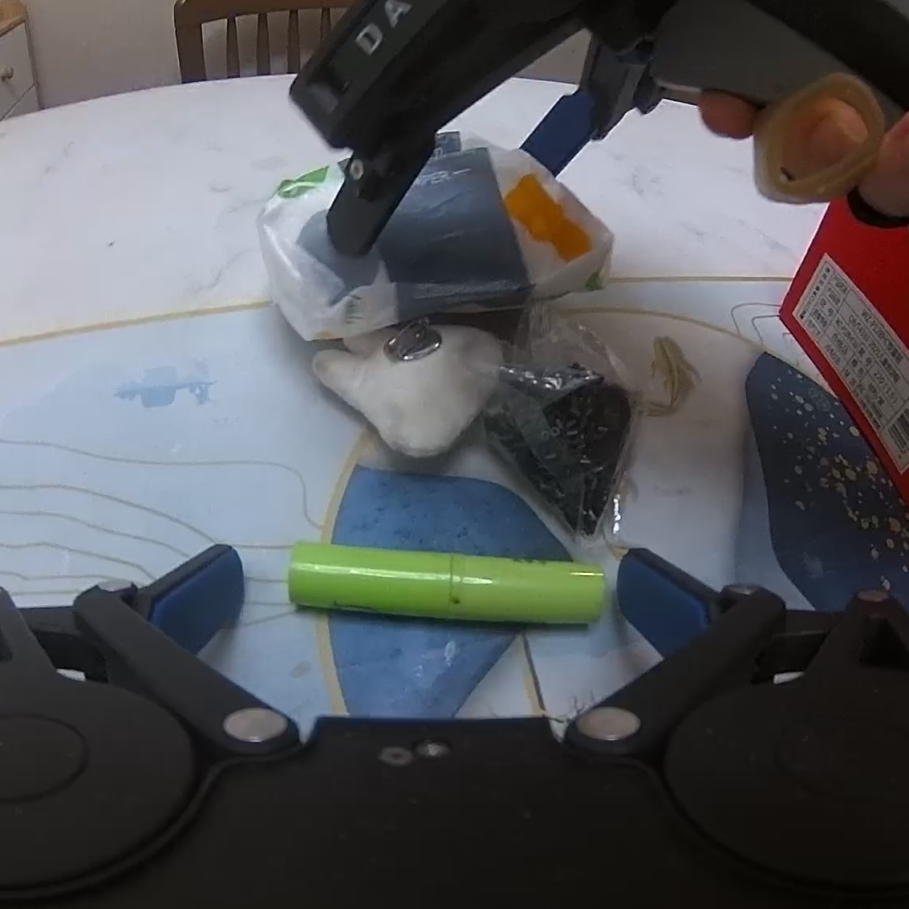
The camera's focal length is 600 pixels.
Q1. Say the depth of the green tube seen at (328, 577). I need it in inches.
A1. roughly 5.6 inches

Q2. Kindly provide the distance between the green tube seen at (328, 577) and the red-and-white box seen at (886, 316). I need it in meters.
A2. roughly 0.236 meters

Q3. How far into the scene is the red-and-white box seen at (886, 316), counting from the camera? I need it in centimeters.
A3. roughly 19.5 centimeters

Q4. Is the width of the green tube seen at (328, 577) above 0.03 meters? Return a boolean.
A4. false

